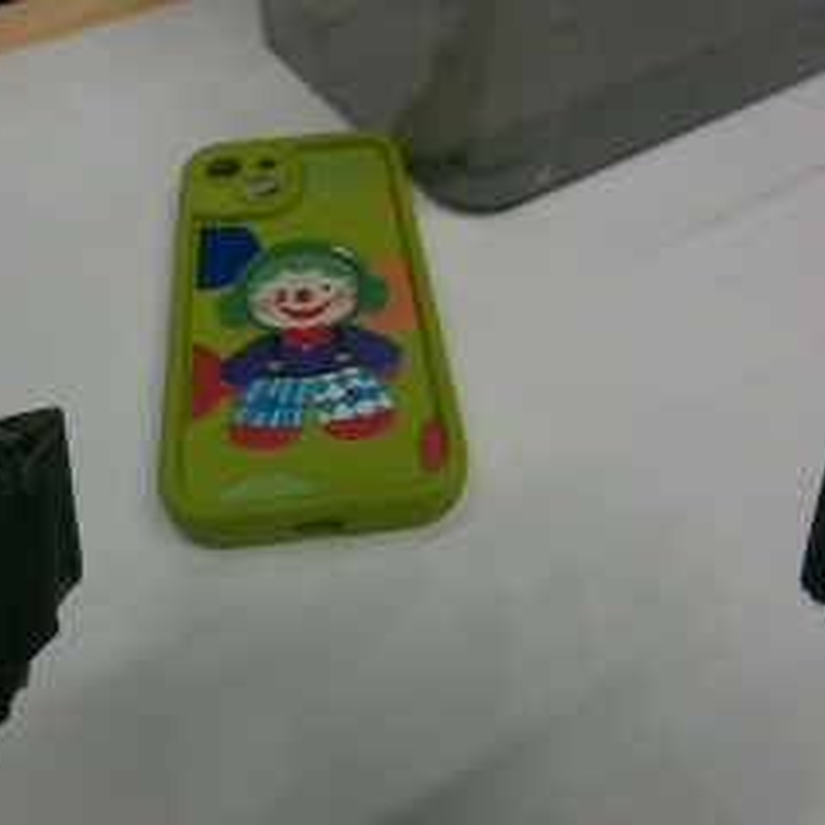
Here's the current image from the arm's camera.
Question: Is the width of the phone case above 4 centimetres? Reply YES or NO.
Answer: YES

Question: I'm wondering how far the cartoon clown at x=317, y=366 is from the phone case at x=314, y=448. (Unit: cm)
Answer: 2.7 centimetres

